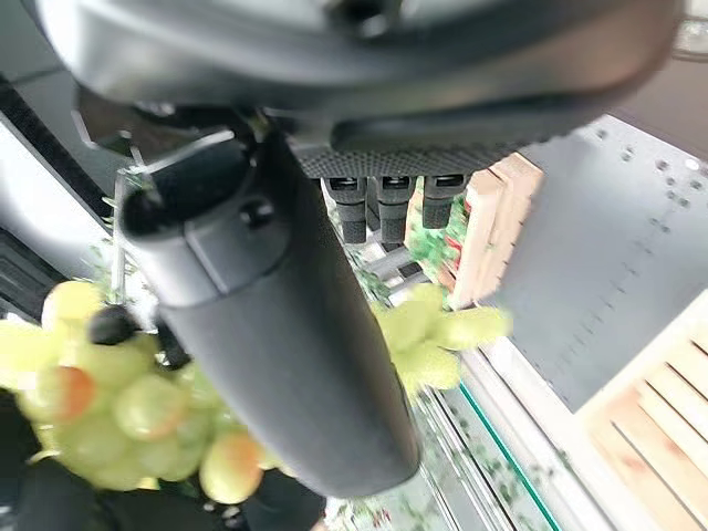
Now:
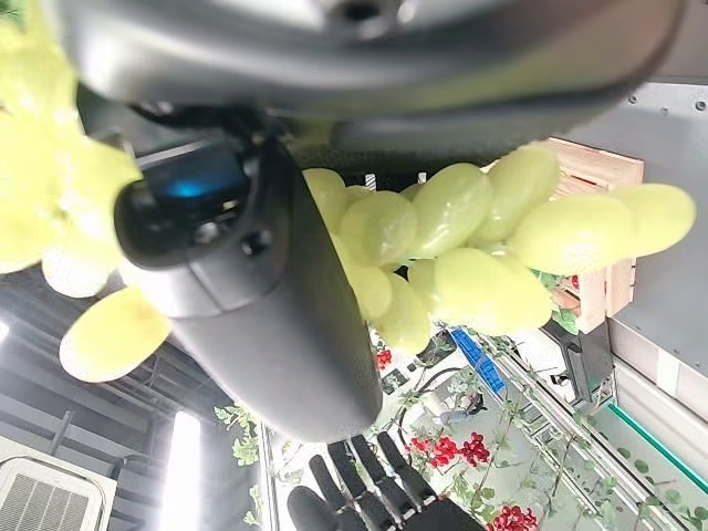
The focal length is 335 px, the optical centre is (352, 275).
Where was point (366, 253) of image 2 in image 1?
hidden
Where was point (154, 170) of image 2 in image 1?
on the gripper
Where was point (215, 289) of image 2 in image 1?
moved
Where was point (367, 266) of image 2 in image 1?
hidden
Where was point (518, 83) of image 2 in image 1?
on the gripper
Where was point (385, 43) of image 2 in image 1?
on the gripper
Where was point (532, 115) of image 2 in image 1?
on the gripper
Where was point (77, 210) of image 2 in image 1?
out of view
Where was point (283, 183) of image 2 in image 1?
on the gripper
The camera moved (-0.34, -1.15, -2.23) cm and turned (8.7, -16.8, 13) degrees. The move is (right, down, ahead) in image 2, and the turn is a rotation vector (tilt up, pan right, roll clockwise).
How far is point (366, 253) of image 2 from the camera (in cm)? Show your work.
Same point in image 1: hidden, so can't triangulate
Estimated depth ≈ 10.2 cm
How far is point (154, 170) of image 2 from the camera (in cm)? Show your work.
Same point in image 1: it moves with the camera, so can't triangulate
Estimated depth ≈ 5.3 cm
